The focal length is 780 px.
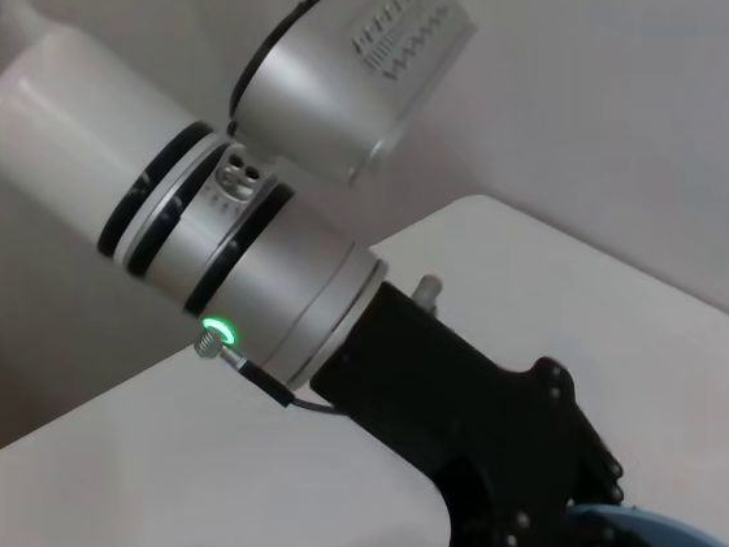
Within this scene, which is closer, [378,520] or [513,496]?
[513,496]

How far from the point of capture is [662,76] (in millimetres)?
534

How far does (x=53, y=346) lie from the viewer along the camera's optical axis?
162.5 cm

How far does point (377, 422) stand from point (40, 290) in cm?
139.4

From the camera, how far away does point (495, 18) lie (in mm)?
648

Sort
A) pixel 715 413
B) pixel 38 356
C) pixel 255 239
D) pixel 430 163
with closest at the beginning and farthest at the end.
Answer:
1. pixel 255 239
2. pixel 715 413
3. pixel 430 163
4. pixel 38 356

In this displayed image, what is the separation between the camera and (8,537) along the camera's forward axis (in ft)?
2.065

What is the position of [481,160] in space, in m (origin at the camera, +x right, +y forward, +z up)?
(0.118, 0.796, 0.115)

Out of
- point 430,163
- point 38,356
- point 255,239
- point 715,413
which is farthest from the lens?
point 38,356

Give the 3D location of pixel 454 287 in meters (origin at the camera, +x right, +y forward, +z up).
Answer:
(0.081, 0.707, -0.013)

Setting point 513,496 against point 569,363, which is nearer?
point 513,496

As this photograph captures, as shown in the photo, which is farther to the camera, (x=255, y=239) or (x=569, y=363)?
(x=569, y=363)

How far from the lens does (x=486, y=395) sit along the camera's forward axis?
29.6 centimetres

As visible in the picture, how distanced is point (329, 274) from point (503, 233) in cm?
49.4

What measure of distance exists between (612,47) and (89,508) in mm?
527

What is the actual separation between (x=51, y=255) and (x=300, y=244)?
4.404 ft

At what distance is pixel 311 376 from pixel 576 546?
11.6cm

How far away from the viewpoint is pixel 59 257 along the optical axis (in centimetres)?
150.7

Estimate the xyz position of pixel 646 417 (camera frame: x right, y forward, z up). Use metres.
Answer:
(0.189, 0.533, -0.097)

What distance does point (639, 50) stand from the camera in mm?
537

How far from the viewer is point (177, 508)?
595 mm

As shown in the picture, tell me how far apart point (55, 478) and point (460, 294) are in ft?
1.244

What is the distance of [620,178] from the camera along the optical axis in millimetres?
635
